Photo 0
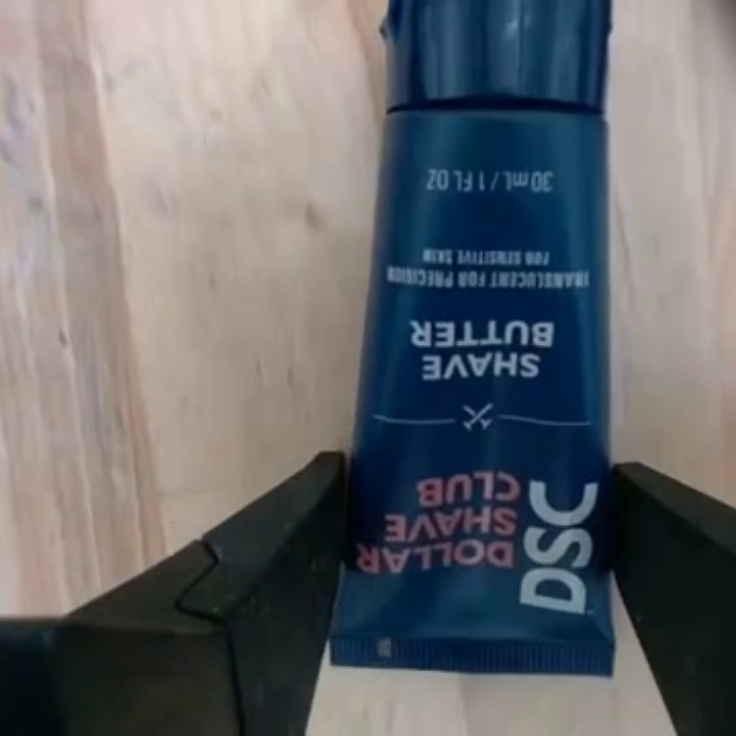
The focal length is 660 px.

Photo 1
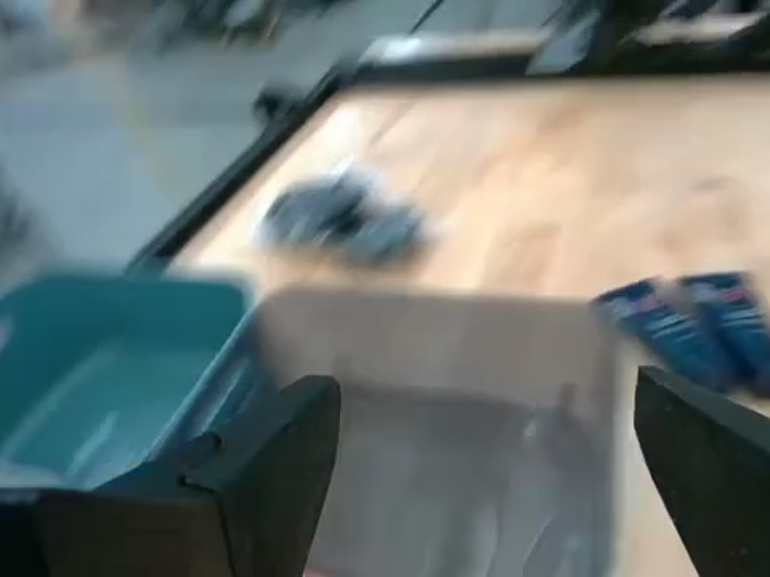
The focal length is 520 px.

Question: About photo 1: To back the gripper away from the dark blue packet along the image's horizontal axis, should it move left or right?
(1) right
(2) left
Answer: (2) left

